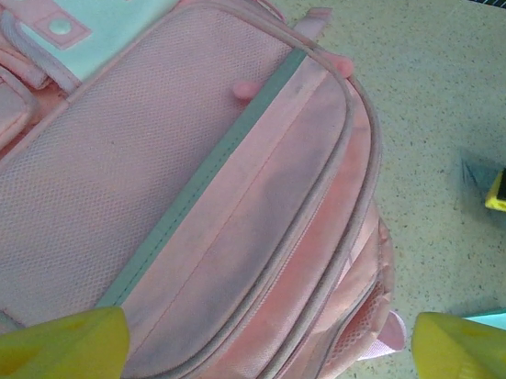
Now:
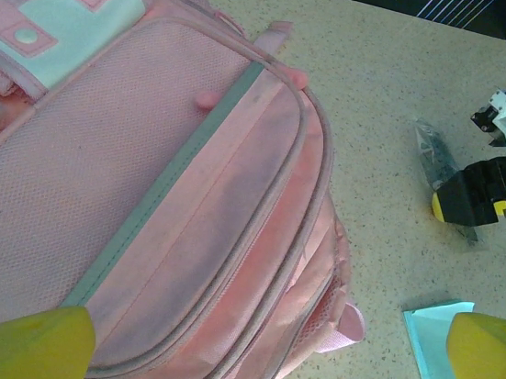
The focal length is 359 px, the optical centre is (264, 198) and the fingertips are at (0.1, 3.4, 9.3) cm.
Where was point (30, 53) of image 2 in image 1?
[64, 45]
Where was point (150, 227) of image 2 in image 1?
[184, 228]
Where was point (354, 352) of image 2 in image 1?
[394, 361]
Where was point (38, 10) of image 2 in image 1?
[72, 0]
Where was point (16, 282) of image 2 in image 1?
[47, 284]
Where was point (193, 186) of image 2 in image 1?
[230, 185]
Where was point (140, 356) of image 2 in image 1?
[173, 369]
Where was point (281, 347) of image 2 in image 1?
[316, 356]
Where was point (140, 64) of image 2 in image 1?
[175, 53]
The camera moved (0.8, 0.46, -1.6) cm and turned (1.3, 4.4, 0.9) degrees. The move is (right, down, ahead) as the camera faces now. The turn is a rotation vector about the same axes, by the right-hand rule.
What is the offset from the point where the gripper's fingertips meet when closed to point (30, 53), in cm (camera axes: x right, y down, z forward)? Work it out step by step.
Match in image 1: (64, 45)
Lens distortion: small
Without the rotation = (64, 45) rotated by (-1.3, -4.4, -0.9) degrees = (26, 51)
Disparity in x = 26 - 30 = -4 px, too small to triangulate
Depth by eye ~ 22.0 cm
Right of the camera ~ -14.5 cm
Down from the camera ~ -9.0 cm
From the fingertips = (right, down, depth) - fingertips = (-14.5, -9.0, 22.0) - (0.1, 3.4, 9.3) = (-14.6, -12.4, 12.7) cm
Would closing now pinch that exact spot? no
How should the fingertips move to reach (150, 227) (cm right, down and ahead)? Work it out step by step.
Match in image 1: (184, 228)
Lens distortion: small, but the shift is too small to rely on once the turn is undone
Depth by eye ~ 19.0 cm
Right of the camera = (x - centre x) * depth / focal length = (150 - 264) * 19.0 / 359 = -6.0 cm
Down from the camera = (y - centre y) * depth / focal length = (227 - 198) * 19.0 / 359 = 1.5 cm
From the fingertips = (right, down, depth) - fingertips = (-6.0, 1.5, 19.0) - (0.1, 3.4, 9.3) = (-6.1, -1.9, 9.7) cm
Would closing now pinch that exact spot? no
